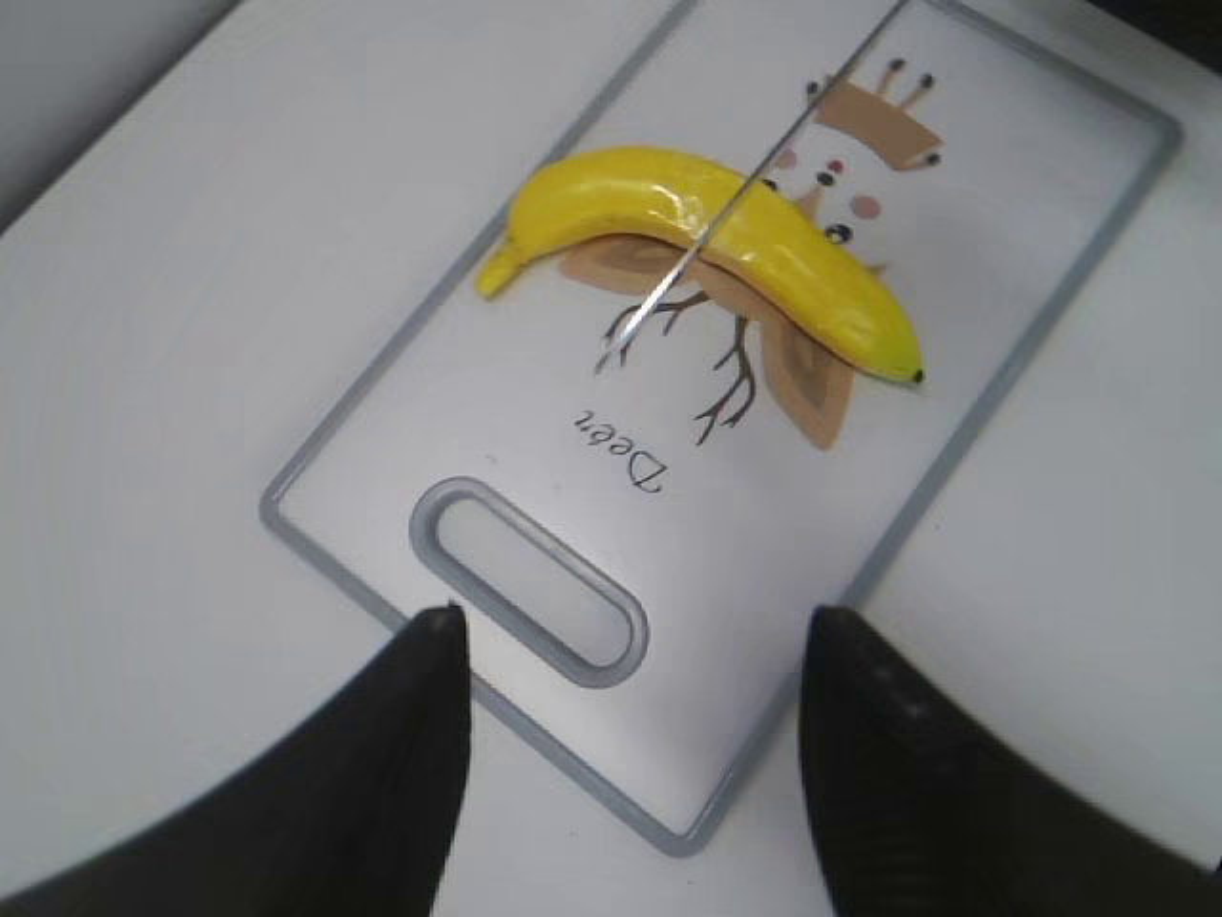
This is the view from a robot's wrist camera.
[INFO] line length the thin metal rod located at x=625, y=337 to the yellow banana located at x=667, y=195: 61mm
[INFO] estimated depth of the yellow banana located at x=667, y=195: 376mm
